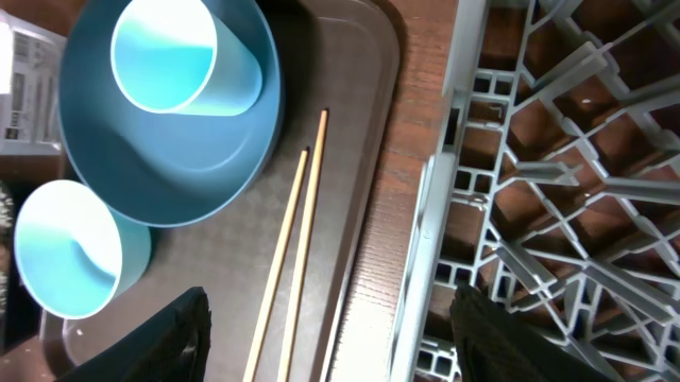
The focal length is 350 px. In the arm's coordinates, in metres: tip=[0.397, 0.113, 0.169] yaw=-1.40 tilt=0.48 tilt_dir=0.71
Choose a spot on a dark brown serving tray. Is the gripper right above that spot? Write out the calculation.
Dark brown serving tray: at (334, 33)
Where the gripper would land: (396, 230)
Offset right in the picture ≈ -0.050 m
Offset up in the picture ≈ 0.153 m
Picture right, in the arm's axes = (cos(yaw), sin(yaw)) = (cos(-1.40), sin(-1.40)) = (0.170, -0.985)
Picture up, in the arm's axes = (-sin(yaw), cos(yaw)) = (0.985, 0.170)
Move = offset right × picture right + offset up × picture up = -0.050 × (0.170, -0.985) + 0.153 × (0.985, 0.170) = (0.142, 0.075) m
Goal = tip + move = (0.397, 0.113) + (0.142, 0.075) = (0.539, 0.188) m
Length of the move = √(0.142² + 0.075²) = 0.161 m
Lined up (within 0.02 m)? 0.161 ≥ 0.02, so no
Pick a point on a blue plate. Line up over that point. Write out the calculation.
Blue plate: at (166, 165)
Where the gripper would land: (396, 230)
Offset right in the picture ≈ -0.208 m
Offset up in the picture ≈ 0.050 m
Picture right, in the arm's axes = (cos(yaw), sin(yaw)) = (cos(-1.40), sin(-1.40)) = (0.170, -0.985)
Picture up, in the arm's axes = (-sin(yaw), cos(yaw)) = (0.985, 0.170)
Move = offset right × picture right + offset up × picture up = -0.208 × (0.170, -0.985) + 0.050 × (0.985, 0.170) = (0.014, 0.213) m
Goal = tip + move = (0.397, 0.113) + (0.014, 0.213) = (0.411, 0.326) m
Length of the move = √(0.014² + 0.213²) = 0.213 m
Already lined up (within 0.02 m)? 0.213 ≥ 0.02, so no
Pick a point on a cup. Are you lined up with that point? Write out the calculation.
Cup: at (187, 72)
Where the gripper would land: (396, 230)
Offset right in the picture ≈ -0.158 m
Offset up in the picture ≈ 0.120 m
Picture right, in the arm's axes = (cos(yaw), sin(yaw)) = (cos(-1.40), sin(-1.40)) = (0.170, -0.985)
Picture up, in the arm's axes = (-sin(yaw), cos(yaw)) = (0.985, 0.170)
Move = offset right × picture right + offset up × picture up = -0.158 × (0.170, -0.985) + 0.120 × (0.985, 0.170) = (0.091, 0.176) m
Goal = tip + move = (0.397, 0.113) + (0.091, 0.176) = (0.488, 0.289) m
Length of the move = √(0.091² + 0.176²) = 0.198 m
Lined up (within 0.02 m)? 0.198 ≥ 0.02, so no
